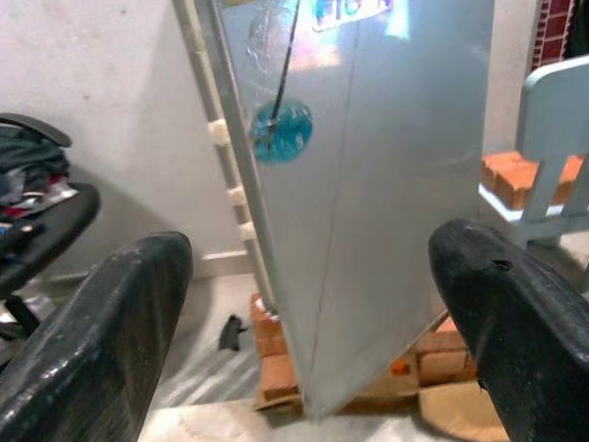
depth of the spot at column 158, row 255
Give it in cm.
Depth: 8.1 cm.
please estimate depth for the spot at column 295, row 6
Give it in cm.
The depth is 39.9 cm.
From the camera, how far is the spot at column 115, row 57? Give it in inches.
Close to 41.2 in.
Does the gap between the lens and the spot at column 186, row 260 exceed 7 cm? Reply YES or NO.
YES
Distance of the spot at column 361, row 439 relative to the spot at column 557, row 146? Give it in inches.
Roughly 29.0 in.
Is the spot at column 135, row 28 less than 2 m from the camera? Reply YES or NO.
YES
